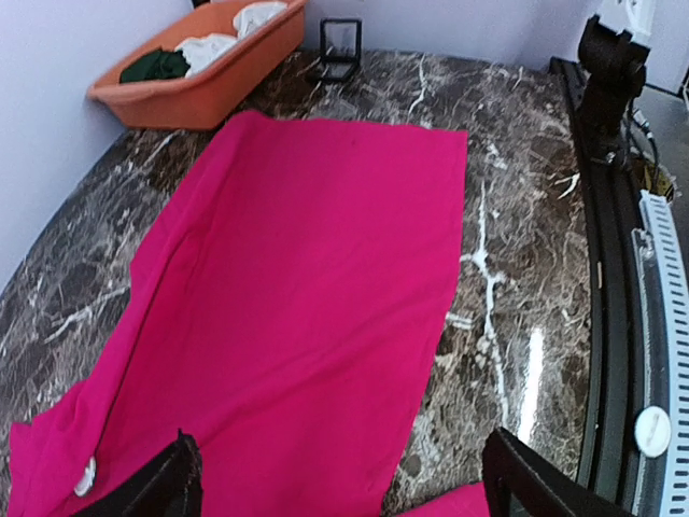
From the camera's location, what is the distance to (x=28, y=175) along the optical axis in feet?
1.398

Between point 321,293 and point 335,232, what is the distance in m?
0.068

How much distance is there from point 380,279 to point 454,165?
16.6cm

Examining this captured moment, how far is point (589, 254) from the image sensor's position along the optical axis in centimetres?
30.1

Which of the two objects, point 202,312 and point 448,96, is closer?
point 202,312

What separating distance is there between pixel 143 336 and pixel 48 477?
15.5 cm

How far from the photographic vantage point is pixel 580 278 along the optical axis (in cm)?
29.0

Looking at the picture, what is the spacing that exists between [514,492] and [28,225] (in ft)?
2.164

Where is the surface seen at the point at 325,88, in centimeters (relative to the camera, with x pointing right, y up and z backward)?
(-1.5, 25.9, -51.9)

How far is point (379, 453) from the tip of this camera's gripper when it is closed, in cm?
16.8

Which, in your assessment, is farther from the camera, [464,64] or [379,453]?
[464,64]

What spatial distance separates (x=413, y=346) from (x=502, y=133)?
302mm

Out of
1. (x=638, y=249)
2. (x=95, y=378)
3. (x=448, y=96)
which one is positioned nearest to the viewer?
(x=95, y=378)

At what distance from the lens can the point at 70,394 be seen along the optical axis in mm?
253

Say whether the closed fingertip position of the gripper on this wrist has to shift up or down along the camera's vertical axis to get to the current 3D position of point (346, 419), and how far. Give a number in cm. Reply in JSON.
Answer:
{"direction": "down", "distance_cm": 6.3}

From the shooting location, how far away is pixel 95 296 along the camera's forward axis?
0.354m

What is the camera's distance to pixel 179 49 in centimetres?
59.7

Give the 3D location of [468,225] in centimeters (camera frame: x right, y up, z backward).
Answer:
(12.9, 3.3, -34.0)

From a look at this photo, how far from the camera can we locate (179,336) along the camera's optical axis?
0.310 meters

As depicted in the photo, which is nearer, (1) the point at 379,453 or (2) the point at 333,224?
(1) the point at 379,453

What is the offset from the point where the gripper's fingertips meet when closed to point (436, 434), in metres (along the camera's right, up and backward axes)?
(0.071, -0.072, -0.148)

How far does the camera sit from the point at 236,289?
1.087 ft

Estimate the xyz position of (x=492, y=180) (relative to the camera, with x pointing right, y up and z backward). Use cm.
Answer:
(17.0, 8.6, -36.9)

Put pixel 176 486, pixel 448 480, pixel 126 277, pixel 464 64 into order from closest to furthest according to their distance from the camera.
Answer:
pixel 176 486
pixel 448 480
pixel 126 277
pixel 464 64

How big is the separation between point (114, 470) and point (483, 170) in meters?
0.462

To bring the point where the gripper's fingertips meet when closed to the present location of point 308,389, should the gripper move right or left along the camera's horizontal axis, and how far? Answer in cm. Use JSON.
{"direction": "left", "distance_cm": 2.3}

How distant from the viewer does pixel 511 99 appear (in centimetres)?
45.4
